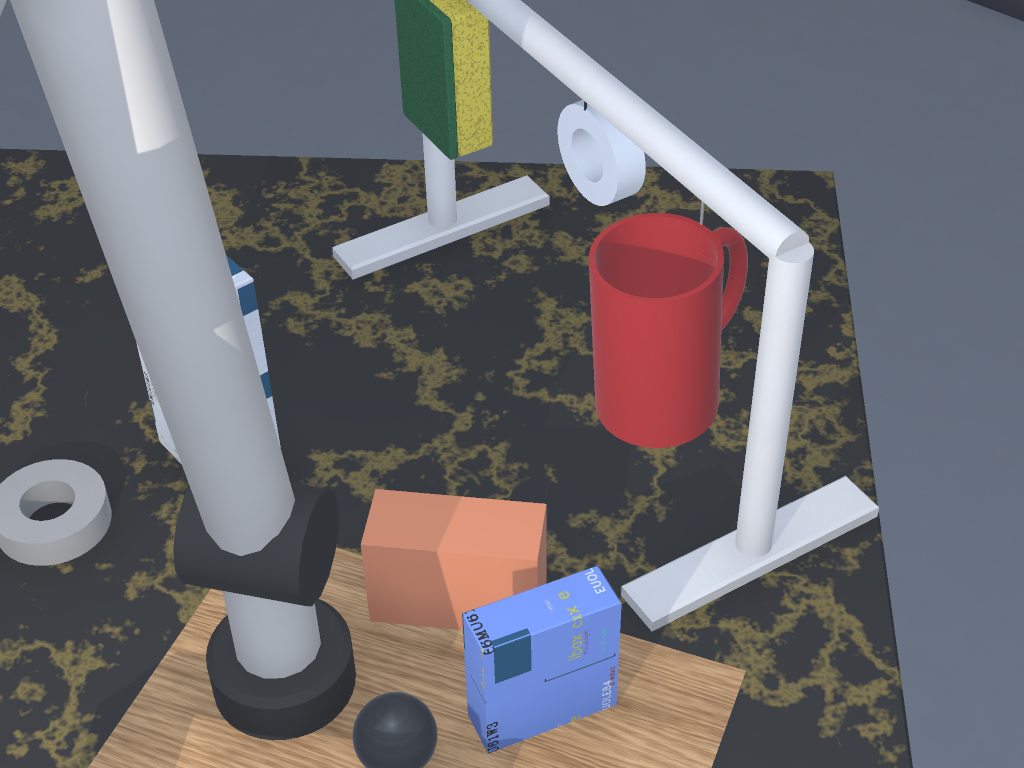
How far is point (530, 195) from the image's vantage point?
115.2 cm

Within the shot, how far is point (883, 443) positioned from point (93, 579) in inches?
58.75

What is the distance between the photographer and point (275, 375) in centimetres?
103.3

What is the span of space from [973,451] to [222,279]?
174.1 centimetres

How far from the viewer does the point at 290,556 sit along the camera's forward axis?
74.0cm

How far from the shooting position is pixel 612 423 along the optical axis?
0.87 m

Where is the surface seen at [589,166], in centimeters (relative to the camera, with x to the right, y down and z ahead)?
(4.5, -12.6, 92.5)

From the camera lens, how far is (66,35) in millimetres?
504

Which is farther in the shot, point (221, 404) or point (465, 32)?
point (465, 32)

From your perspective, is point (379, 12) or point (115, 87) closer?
point (115, 87)

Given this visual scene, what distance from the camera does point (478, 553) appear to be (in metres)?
0.83

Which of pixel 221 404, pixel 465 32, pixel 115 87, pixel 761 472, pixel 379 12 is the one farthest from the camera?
pixel 379 12

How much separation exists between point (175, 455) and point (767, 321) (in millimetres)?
389

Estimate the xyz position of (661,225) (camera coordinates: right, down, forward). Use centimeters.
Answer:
(7.8, -8.3, 83.6)

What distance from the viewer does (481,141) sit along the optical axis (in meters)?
1.01

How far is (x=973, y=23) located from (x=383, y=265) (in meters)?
2.21

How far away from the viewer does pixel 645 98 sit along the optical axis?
2.84 m
